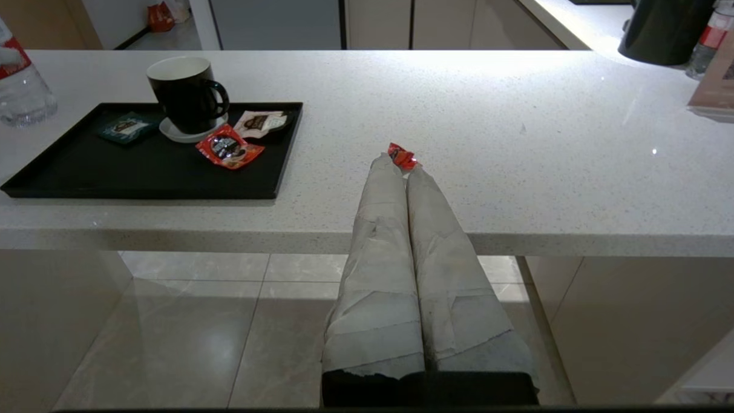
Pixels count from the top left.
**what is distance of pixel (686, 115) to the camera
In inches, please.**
26 in

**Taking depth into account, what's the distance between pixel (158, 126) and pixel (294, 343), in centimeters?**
88 cm

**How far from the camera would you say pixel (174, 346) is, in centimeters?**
127 cm

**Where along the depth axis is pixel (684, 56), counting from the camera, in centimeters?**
83 cm

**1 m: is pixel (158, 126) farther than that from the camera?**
Nope

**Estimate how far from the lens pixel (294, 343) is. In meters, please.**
1.28 m

